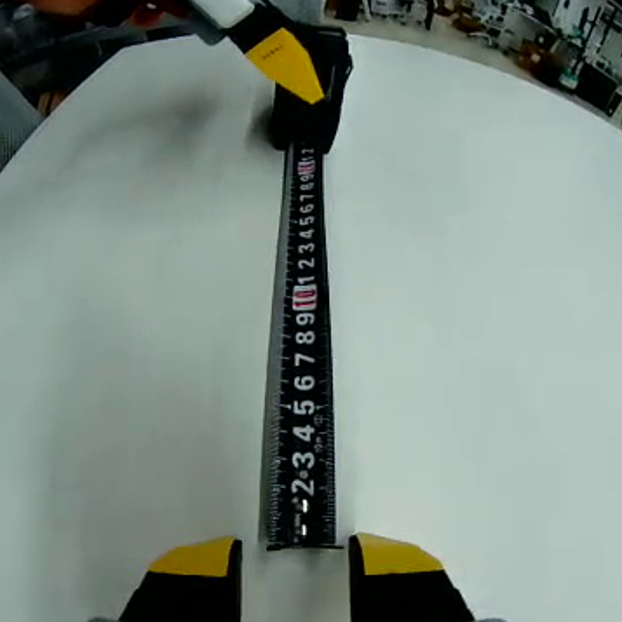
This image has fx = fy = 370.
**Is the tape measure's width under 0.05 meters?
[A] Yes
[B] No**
A

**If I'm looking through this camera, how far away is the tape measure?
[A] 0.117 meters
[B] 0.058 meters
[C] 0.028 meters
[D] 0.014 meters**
A

